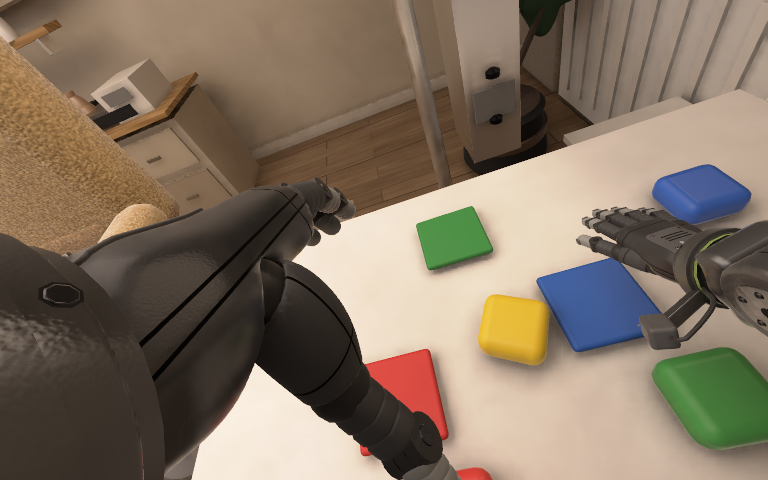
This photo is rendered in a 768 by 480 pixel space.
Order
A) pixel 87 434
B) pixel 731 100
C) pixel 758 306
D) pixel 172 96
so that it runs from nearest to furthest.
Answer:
pixel 87 434, pixel 758 306, pixel 731 100, pixel 172 96

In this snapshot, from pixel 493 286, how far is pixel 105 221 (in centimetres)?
125.6

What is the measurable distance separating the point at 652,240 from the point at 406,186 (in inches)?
71.65

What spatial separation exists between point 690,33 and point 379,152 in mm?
1743

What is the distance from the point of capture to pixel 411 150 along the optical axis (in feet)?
7.670

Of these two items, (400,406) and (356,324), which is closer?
(400,406)

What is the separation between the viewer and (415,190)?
6.702 ft

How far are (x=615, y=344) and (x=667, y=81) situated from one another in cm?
129.8

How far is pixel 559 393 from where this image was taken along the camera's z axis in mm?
442

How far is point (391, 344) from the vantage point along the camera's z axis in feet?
1.859

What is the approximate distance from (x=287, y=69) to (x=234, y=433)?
2683 millimetres

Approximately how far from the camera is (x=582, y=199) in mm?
631

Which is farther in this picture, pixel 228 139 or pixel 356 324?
pixel 228 139

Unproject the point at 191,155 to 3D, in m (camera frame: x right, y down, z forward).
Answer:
(-1.316, -0.578, 2.199)

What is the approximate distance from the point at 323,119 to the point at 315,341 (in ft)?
10.102

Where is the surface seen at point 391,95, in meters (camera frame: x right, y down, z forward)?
(0.065, -1.261, 2.807)

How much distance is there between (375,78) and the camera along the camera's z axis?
269.8 cm

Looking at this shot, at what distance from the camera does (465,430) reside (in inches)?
17.71

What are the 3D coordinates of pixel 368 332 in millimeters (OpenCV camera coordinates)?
(-29, 172, 596)

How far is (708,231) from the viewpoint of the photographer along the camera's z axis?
0.264m

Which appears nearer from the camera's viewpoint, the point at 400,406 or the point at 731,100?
the point at 400,406

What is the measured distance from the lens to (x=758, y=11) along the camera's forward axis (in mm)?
854

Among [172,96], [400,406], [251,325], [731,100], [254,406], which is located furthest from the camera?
[172,96]
